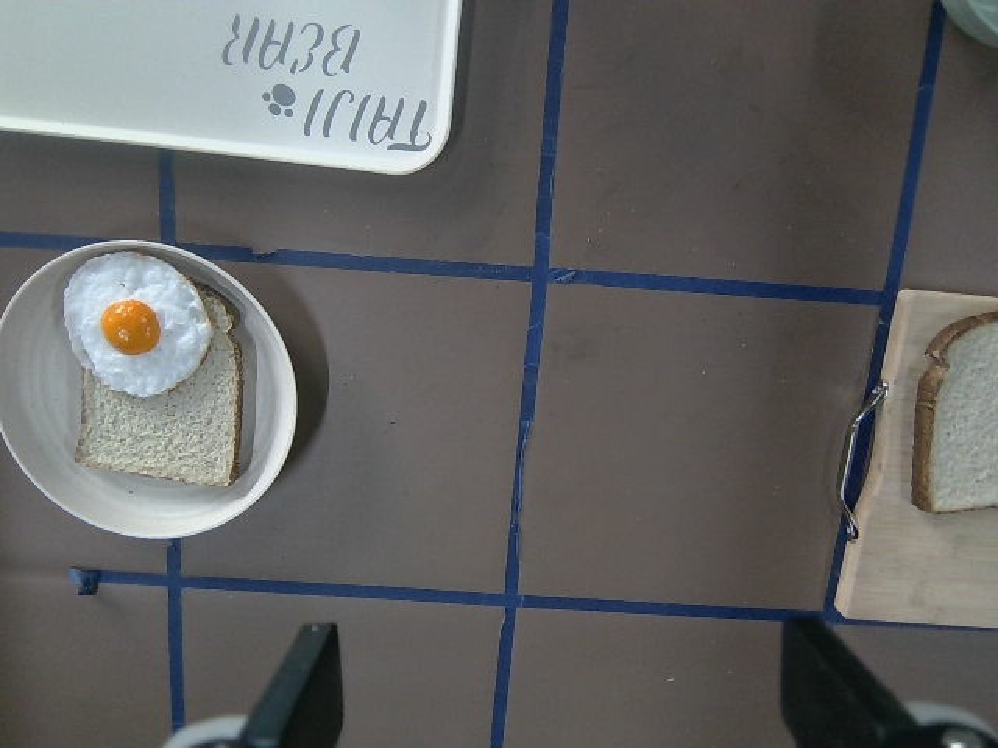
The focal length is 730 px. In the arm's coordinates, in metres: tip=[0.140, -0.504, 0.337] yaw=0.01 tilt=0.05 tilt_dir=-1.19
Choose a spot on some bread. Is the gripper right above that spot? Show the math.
Bread: at (955, 463)
Spot straight below the gripper: (512, 382)
Offset right in the picture ≈ 0.296 m
Offset up in the picture ≈ -0.060 m
Picture right, in the arm's axes = (cos(yaw), sin(yaw)) = (cos(0.01), sin(0.01)) = (1.000, 0.010)
Picture up, in the arm's axes = (-sin(yaw), cos(yaw)) = (-0.010, 1.000)
Move = offset right · picture right + offset up · picture up = 0.296 · (1.000, 0.010) + (-0.060) · (-0.010, 1.000) = (0.297, -0.057) m
New position = tip + move = (0.140, -0.504) + (0.297, -0.057) = (0.437, -0.561) m
Distance to move = √(0.297² + (-0.057)²) = 0.302 m
Lined up (within 0.02 m)? 0.302 ≥ 0.02, so no
